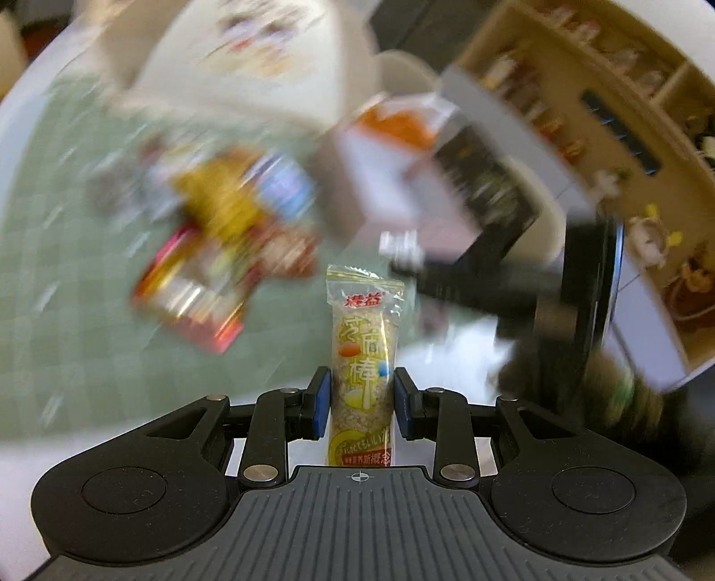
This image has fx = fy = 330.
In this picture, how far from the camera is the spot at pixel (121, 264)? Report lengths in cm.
24.2 centimetres
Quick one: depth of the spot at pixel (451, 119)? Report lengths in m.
0.559 metres
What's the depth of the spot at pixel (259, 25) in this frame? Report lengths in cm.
37.5 centimetres
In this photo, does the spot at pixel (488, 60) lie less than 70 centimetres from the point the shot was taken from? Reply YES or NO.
NO
